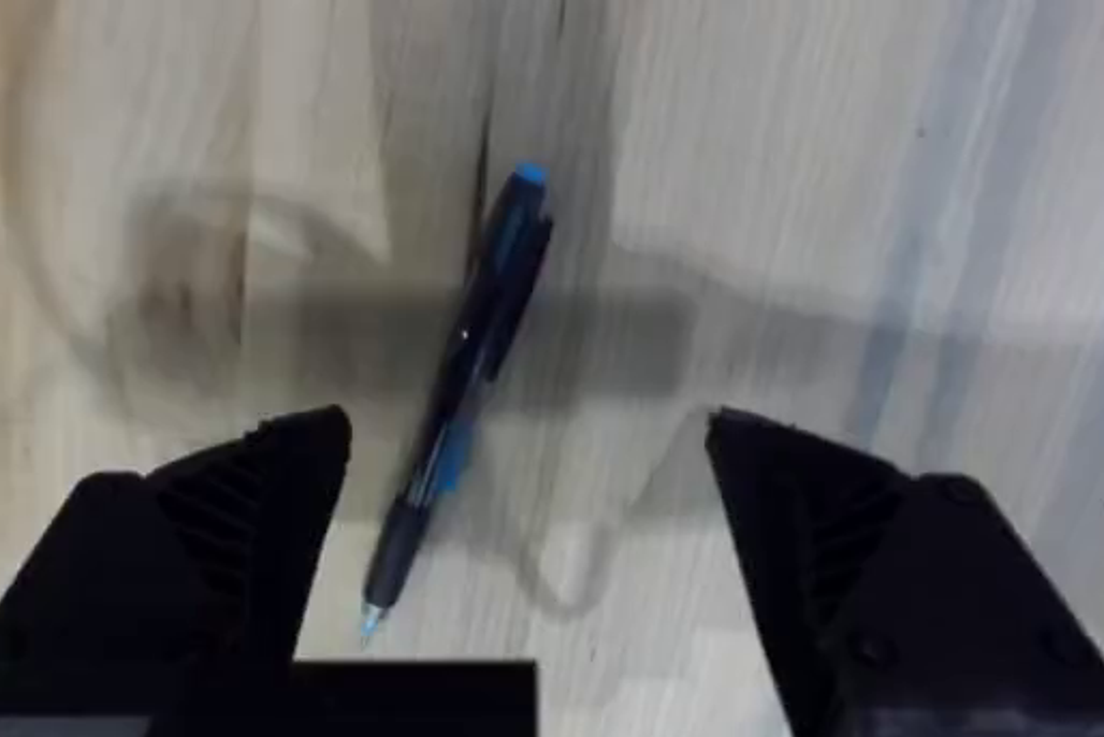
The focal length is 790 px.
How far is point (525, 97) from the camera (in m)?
0.194
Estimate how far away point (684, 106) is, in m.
0.196
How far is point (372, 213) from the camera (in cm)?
20.1
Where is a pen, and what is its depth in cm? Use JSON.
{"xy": [518, 228], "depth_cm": 19.7}
